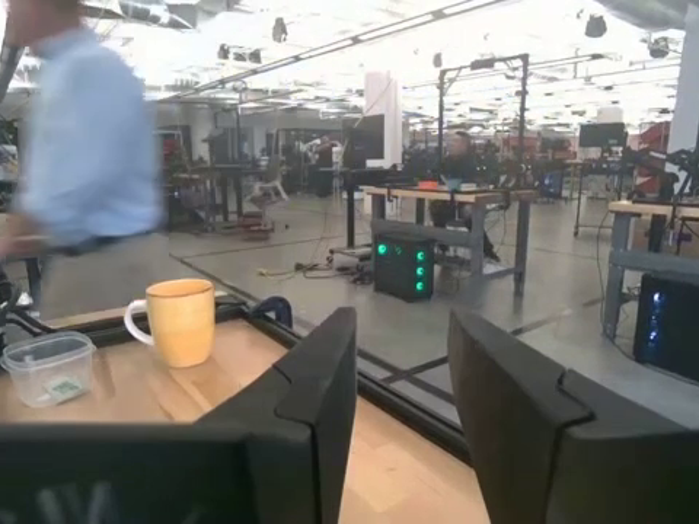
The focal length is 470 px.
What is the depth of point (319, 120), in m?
5.309
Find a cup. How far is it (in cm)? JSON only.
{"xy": [178, 303], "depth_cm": 59.5}
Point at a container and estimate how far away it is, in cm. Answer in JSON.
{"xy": [45, 361], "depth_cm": 52.0}
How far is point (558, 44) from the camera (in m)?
4.632
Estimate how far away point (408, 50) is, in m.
4.964
